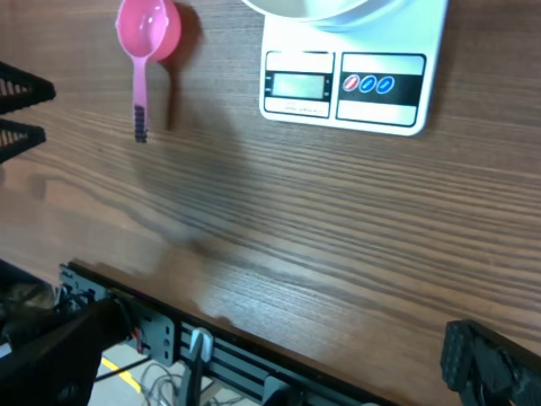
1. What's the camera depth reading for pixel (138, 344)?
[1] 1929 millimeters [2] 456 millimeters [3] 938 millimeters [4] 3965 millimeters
2
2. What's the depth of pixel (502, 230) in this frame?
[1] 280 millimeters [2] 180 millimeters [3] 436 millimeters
1
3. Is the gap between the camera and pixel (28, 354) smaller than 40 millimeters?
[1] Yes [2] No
2
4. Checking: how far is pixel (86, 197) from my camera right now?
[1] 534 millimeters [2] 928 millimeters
1
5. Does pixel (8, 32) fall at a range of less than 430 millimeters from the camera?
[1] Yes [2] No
2
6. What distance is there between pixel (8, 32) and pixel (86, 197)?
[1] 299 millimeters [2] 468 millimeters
1
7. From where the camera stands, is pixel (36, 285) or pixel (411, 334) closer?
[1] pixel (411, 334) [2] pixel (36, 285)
1
